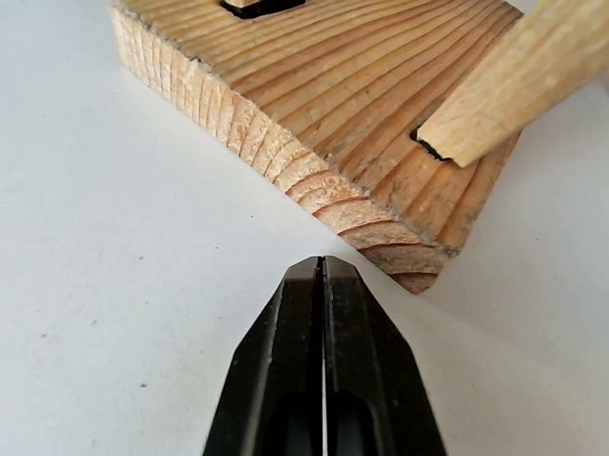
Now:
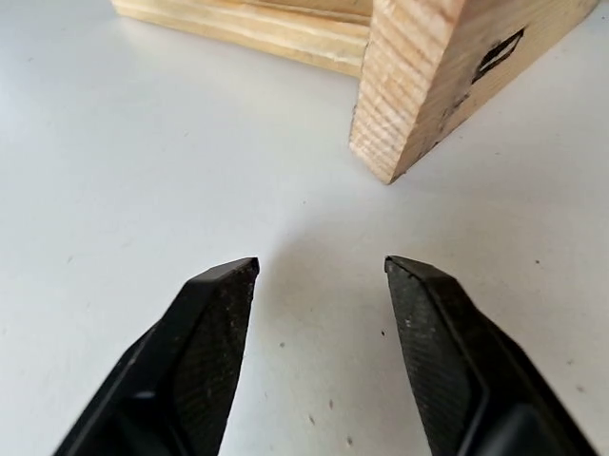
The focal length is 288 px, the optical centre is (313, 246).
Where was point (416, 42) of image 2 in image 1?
moved
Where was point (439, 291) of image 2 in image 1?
on the gripper
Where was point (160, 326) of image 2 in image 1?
on the gripper
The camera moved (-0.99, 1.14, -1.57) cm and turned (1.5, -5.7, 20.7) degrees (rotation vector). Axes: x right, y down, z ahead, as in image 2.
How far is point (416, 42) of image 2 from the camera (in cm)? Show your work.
Match in image 1: it moved, so can't triangulate
Depth ≈ 8.3 cm
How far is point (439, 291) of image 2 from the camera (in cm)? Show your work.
Match in image 1: it moves with the camera, so can't triangulate
Depth ≈ 6.8 cm
